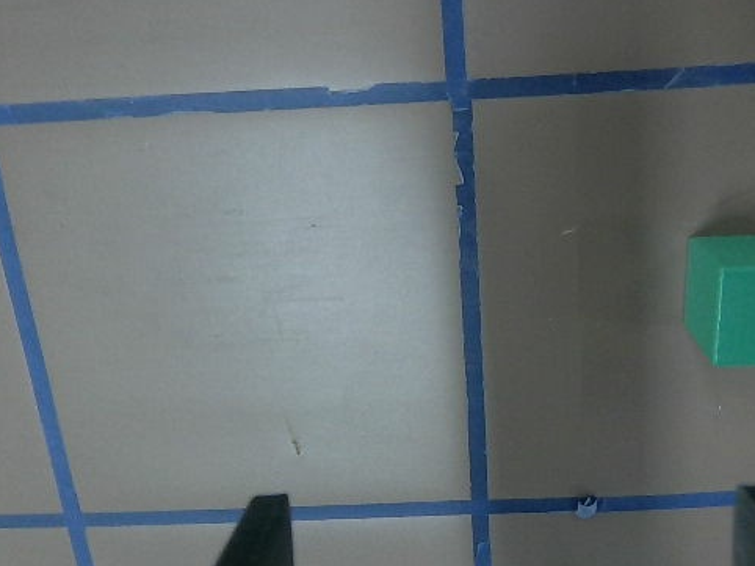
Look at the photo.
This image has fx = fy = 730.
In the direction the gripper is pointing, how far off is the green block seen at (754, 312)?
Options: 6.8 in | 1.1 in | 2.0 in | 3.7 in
6.8 in
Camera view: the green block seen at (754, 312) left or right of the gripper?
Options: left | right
right
